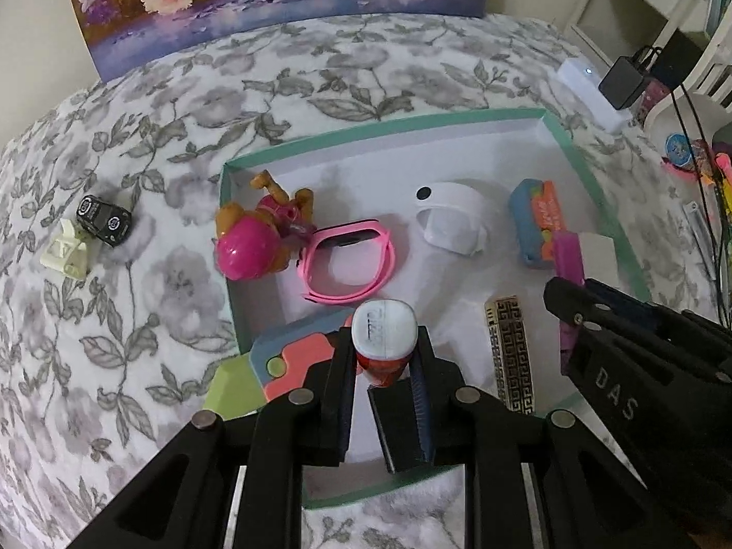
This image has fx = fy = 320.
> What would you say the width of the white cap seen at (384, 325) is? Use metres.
Side to side, the width of the white cap seen at (384, 325) is about 0.02 m.
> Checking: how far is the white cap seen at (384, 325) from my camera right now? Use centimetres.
From the lens, the white cap seen at (384, 325) is about 10 cm away.
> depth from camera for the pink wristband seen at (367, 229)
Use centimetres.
The camera is separated from the pink wristband seen at (367, 229) by 20 cm.
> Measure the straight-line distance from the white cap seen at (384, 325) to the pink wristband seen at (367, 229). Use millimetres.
As the crow flies, the white cap seen at (384, 325) to the pink wristband seen at (367, 229) is 110 mm.
